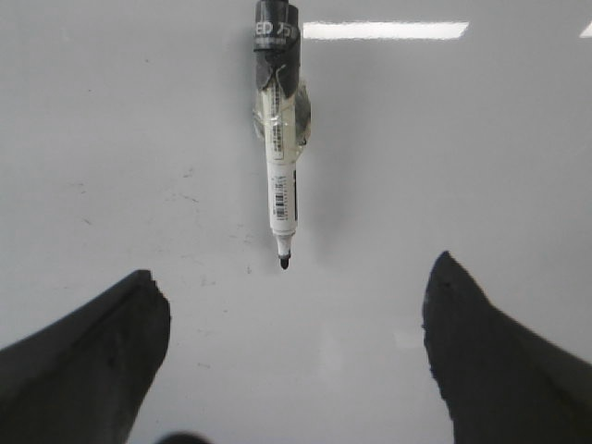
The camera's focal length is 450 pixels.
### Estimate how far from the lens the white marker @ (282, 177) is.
22.3 centimetres.

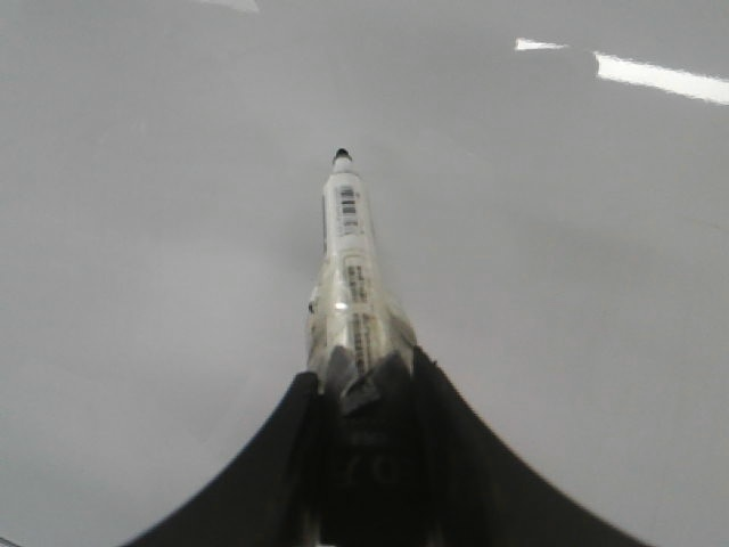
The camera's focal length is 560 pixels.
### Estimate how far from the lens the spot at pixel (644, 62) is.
20.8 centimetres.

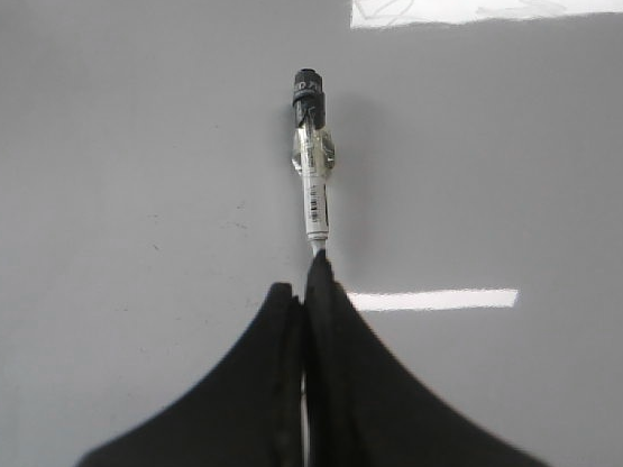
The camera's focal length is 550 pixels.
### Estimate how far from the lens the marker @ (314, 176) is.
29.6 centimetres.

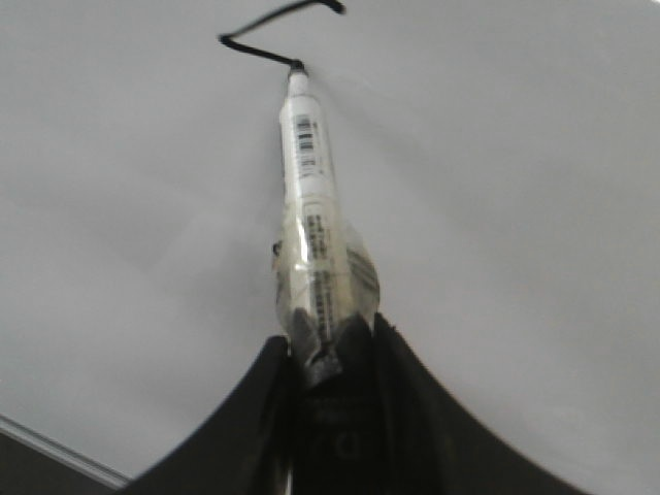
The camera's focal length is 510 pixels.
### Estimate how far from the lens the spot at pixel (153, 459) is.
31.8 centimetres.

